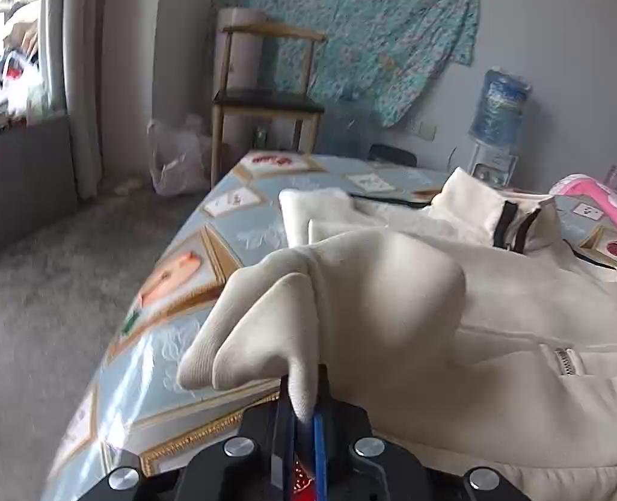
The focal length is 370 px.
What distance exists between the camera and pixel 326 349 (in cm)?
14.0

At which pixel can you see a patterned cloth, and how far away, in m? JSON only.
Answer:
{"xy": [361, 4], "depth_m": 1.597}

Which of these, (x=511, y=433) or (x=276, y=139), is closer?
(x=511, y=433)

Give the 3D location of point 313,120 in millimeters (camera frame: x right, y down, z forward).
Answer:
(20, -480, 1306)

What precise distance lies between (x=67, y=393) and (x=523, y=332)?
0.830m

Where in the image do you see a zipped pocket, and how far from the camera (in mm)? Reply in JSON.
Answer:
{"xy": [566, 362], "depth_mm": 214}

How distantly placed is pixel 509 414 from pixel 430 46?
198.2 centimetres

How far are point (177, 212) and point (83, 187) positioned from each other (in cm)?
43.7

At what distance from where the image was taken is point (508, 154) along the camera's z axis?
66.26 inches

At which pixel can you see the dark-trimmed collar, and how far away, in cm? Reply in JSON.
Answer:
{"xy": [518, 221], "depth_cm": 37.0}

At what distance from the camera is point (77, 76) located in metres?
1.090

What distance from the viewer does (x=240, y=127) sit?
1.806 metres

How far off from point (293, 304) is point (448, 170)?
6.960 ft

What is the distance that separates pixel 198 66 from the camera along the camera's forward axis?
164.4cm

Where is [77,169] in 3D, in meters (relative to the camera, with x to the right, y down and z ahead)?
(-0.911, -0.343, 1.242)

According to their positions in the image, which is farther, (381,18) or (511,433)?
(381,18)

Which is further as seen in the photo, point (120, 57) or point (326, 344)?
point (120, 57)

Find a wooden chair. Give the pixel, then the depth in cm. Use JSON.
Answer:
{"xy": [265, 95], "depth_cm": 141.3}

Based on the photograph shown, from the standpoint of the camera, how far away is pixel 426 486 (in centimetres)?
5.8

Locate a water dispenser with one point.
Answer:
(496,124)

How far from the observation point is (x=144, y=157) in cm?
153.6

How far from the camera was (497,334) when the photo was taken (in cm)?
23.7

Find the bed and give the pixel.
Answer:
[180, 359]
